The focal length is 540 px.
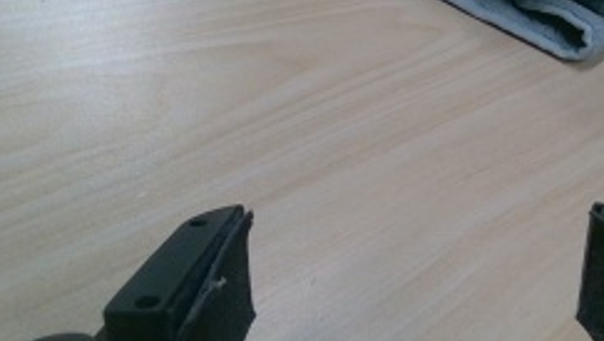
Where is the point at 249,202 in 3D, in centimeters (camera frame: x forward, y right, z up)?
(16.7, -1.5, -1.0)

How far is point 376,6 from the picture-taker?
261 mm

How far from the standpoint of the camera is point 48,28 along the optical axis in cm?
20.1

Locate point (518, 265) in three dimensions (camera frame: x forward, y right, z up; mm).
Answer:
(171, 72, -31)

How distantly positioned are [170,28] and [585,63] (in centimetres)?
20.5

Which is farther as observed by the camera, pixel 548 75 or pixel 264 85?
pixel 548 75

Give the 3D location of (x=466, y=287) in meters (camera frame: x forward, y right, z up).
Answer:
(0.161, 0.051, -0.036)

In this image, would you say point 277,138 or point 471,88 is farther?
point 471,88

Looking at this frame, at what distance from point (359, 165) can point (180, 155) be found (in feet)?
0.19

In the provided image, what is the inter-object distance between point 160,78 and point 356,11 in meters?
0.10

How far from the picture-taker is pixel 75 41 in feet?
0.66

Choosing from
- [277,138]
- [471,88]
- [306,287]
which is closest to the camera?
[306,287]

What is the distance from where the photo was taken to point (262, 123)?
0.628 feet

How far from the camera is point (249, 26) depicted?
228 mm

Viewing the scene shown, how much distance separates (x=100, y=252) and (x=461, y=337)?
0.10 metres

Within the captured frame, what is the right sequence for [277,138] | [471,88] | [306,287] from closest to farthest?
[306,287], [277,138], [471,88]

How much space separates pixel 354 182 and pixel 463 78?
3.52 inches

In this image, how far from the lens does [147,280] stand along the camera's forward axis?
75mm

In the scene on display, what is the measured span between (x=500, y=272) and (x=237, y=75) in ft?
0.39

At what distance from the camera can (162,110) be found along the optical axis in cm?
18.6

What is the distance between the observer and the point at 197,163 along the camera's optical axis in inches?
6.83

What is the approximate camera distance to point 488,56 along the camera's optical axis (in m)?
0.25

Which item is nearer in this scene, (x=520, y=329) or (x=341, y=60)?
(x=520, y=329)
